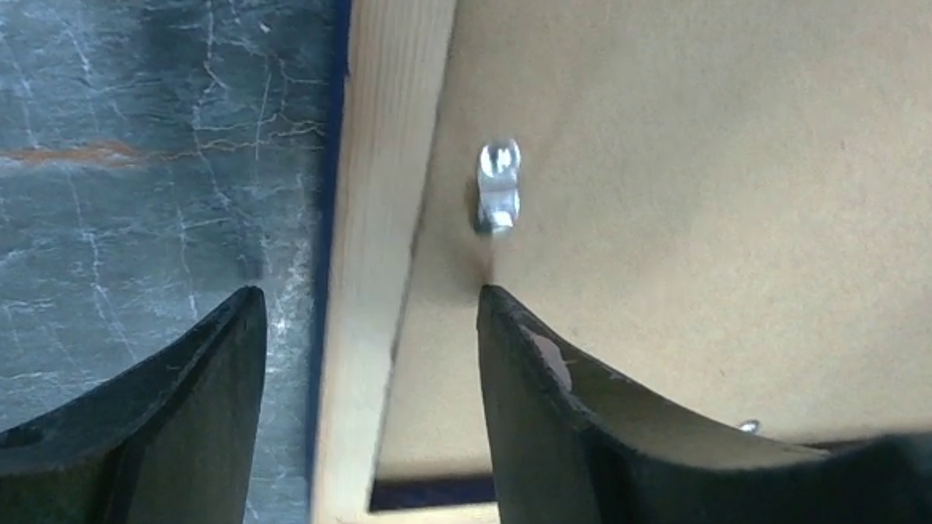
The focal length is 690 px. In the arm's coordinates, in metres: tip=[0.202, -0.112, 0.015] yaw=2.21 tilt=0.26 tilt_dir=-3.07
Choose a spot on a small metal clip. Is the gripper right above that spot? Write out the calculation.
Small metal clip: at (496, 168)
Spot straight below the gripper: (369, 303)
Offset right in the picture: about 0.026 m
Offset up in the picture: about 0.030 m
Picture right, in the arm's axes = (cos(yaw), sin(yaw)) = (cos(2.21), sin(2.21)) = (-0.597, 0.803)
Picture up, in the arm's axes = (-sin(yaw), cos(yaw)) = (-0.803, -0.597)
Move = offset right * picture right + offset up * picture up = 0.026 * (-0.597, 0.803) + 0.030 * (-0.803, -0.597) = (-0.040, 0.003) m
Goal = tip + move = (0.202, -0.112) + (-0.040, 0.003) = (0.162, -0.109) m
Distance to move = sqrt((-0.040)^2 + 0.003^2) = 0.040 m
Lined up (within 0.02 m)? 0.040 >= 0.02, so no
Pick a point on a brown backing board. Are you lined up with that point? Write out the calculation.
Brown backing board: at (750, 27)
Spot straight below the gripper: (369, 303)
Offset right in the picture: about 0.070 m
Offset up in the picture: about 0.058 m
Picture right, in the arm's axes = (cos(yaw), sin(yaw)) = (cos(2.21), sin(2.21)) = (-0.597, 0.803)
Picture up, in the arm's axes = (-sin(yaw), cos(yaw)) = (-0.803, -0.597)
Move = offset right * picture right + offset up * picture up = 0.070 * (-0.597, 0.803) + 0.058 * (-0.803, -0.597) = (-0.088, 0.022) m
Goal = tip + move = (0.202, -0.112) + (-0.088, 0.022) = (0.114, -0.090) m
Distance to move = sqrt((-0.088)^2 + 0.022^2) = 0.091 m
Lined up (within 0.02 m)? 0.091 >= 0.02, so no
